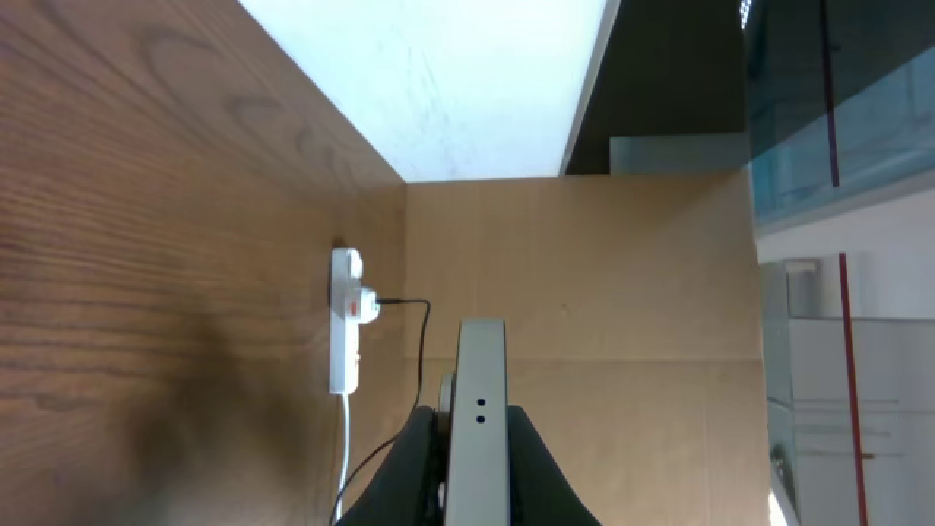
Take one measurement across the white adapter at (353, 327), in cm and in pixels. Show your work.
Real size ~ 20.8 cm
Edges: (353, 391), (355, 250)
Size in pixels = sqrt((355 - 353)**2 + (391 - 250)**2) = 141 px
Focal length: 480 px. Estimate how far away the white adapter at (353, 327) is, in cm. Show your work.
Depth = focal length * real size / size in pixels = 480 * 20.8 / 141 = 70.8 cm
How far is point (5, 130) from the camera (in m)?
0.247
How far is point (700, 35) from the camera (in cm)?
68.4
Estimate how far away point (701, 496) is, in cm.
97.9
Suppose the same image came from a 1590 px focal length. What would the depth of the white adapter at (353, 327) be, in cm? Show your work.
Depth = focal length * real size / size in pixels = 1590 * 20.8 / 141 = 234.6 cm
